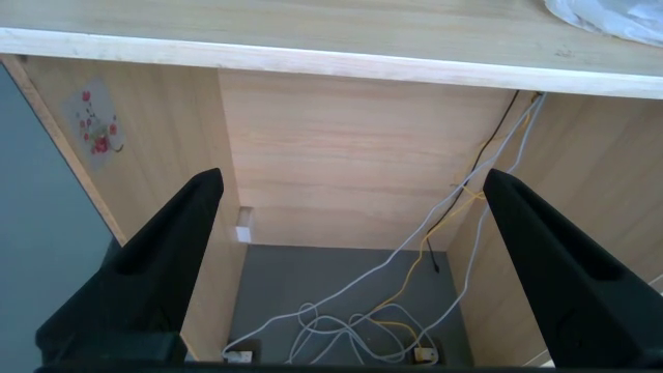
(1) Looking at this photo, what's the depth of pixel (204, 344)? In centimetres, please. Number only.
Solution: 80.4
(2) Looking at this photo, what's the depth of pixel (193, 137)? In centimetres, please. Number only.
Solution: 65.1
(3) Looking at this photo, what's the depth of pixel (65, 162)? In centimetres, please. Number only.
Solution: 39.3
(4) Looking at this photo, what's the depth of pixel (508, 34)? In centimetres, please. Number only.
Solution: 30.4
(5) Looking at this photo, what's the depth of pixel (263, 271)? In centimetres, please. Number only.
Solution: 117.2
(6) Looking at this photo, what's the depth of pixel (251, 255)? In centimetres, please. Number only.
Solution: 120.6
